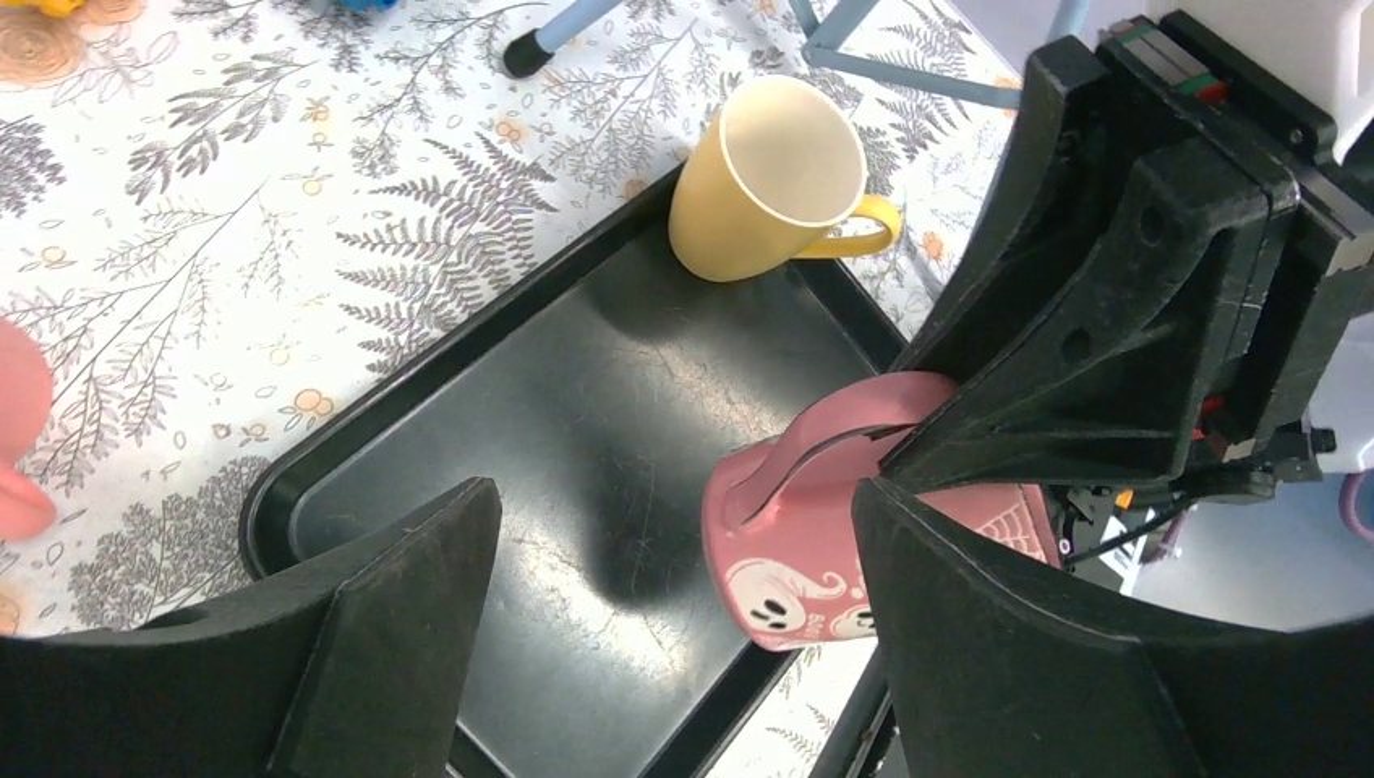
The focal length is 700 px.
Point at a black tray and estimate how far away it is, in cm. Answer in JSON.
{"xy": [627, 368], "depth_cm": 38.9}
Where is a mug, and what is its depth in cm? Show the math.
Location: (775, 170)
Endpoints: (675, 193), (864, 155)
Span in pixels = √((864 - 675)² + (193 - 155)²) = 193 px
Real span ≈ 9.8 cm
Distance from the camera = focal length × real span / span in pixels = 700 × 9.8 / 193 = 35.5 cm
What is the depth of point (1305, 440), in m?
0.354
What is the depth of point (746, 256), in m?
0.369
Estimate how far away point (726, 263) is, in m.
0.381
